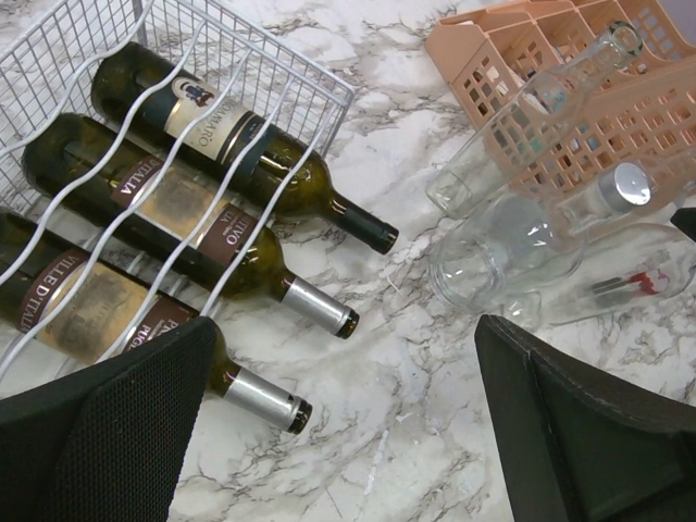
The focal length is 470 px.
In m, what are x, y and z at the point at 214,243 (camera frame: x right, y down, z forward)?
(-0.104, -0.014, 0.375)

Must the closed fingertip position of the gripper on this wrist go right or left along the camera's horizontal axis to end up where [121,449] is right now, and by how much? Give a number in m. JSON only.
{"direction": "left", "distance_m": 0.044}

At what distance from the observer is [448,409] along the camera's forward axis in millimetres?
474

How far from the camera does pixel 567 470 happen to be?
0.084 m

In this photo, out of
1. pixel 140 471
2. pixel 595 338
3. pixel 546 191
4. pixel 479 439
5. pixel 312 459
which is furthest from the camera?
pixel 595 338

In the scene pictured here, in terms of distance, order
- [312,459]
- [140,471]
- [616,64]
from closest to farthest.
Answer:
1. [140,471]
2. [616,64]
3. [312,459]

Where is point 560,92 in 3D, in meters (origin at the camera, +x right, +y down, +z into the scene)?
(0.165, -0.130, 0.357)

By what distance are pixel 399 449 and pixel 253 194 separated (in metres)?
0.276

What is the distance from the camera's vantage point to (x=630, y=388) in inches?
3.37

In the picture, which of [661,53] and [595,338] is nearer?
[595,338]

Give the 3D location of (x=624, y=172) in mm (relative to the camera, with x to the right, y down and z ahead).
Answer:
(188, -60, 310)

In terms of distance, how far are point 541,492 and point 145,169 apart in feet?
1.191

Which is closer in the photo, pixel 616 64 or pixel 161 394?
pixel 161 394

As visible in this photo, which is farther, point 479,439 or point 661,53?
point 661,53

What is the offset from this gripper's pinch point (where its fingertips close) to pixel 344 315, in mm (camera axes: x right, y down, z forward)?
(-2, 28, 265)

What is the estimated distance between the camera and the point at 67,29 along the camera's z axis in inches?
17.39

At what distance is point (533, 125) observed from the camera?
0.384 m

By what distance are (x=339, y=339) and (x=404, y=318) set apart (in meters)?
0.073

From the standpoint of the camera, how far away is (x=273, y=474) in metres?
0.411

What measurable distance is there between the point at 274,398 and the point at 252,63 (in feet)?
1.198

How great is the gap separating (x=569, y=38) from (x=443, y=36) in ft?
0.579

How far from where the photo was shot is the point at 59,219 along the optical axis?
1.387 feet

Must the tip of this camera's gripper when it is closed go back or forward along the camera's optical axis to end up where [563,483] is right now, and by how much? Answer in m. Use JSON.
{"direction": "back", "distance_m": 0.063}

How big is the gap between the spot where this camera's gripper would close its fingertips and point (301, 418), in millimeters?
253

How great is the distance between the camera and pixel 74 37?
1.570 ft

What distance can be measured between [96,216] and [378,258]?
0.264 meters

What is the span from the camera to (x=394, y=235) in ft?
1.476
